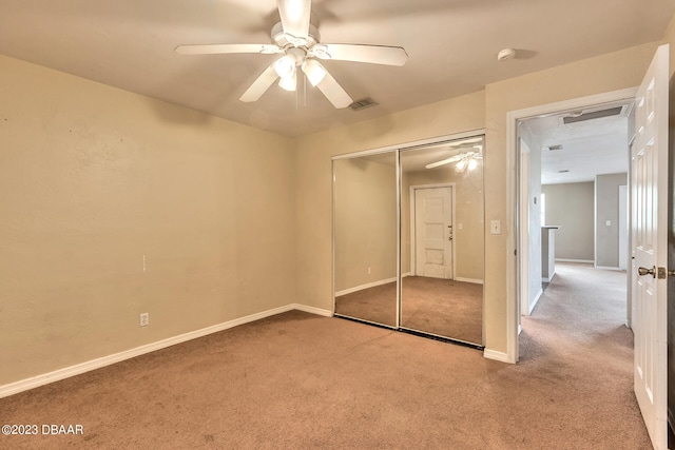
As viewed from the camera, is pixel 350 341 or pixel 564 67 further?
pixel 350 341

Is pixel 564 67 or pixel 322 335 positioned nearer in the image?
pixel 564 67

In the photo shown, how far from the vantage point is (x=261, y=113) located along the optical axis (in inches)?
137

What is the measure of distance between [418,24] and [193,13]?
4.45ft

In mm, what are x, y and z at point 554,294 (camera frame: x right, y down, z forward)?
(3648, 1172, 5199)

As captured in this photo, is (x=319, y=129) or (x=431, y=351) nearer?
(x=431, y=351)

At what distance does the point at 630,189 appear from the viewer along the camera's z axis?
12.1 feet

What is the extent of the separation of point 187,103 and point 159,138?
0.46 meters

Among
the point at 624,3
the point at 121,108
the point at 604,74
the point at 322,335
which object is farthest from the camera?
the point at 322,335

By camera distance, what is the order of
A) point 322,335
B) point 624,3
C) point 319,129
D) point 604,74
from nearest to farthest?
1. point 624,3
2. point 604,74
3. point 322,335
4. point 319,129

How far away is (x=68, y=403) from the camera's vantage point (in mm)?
2156

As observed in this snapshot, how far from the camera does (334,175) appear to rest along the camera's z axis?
414 centimetres

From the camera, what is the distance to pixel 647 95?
5.96ft

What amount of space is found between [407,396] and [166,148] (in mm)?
3136

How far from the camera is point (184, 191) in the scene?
129 inches

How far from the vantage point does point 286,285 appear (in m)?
4.38

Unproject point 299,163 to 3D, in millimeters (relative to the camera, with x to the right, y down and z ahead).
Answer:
(-558, -887, 4480)

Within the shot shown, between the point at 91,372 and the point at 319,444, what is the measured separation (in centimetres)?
213

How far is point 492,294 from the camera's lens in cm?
282

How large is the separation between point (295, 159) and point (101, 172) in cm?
237

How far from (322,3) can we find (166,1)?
87 centimetres

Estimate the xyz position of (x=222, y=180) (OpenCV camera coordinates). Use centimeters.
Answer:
(-134, -52, 360)

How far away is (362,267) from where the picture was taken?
4246 millimetres
